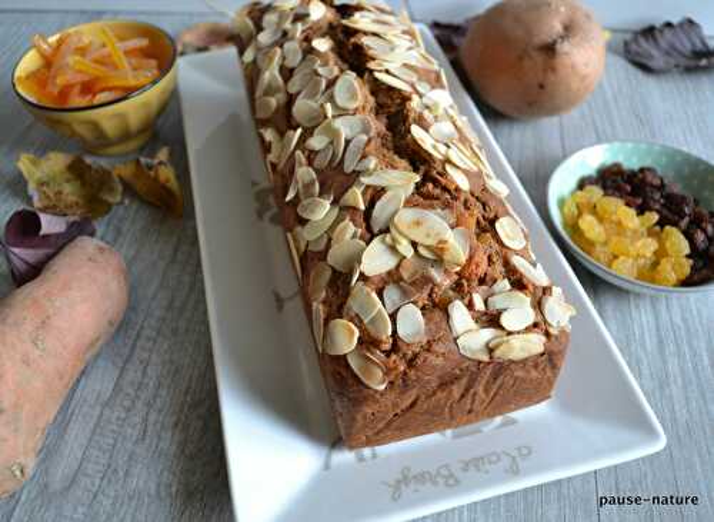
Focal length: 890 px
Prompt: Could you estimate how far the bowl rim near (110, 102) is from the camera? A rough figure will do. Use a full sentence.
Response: The range from the camera to the bowl rim near (110, 102) is 19 inches.

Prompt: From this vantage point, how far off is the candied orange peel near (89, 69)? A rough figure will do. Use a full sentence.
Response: The distance from the camera to the candied orange peel near (89, 69) is 19 inches.

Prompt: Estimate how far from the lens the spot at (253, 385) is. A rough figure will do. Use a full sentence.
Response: The picture puts the spot at (253, 385) at a depth of 16 inches.

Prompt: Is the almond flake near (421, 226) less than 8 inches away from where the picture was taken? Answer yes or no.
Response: no

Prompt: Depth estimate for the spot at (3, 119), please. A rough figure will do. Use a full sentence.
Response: From the lens, the spot at (3, 119) is about 21 inches away.

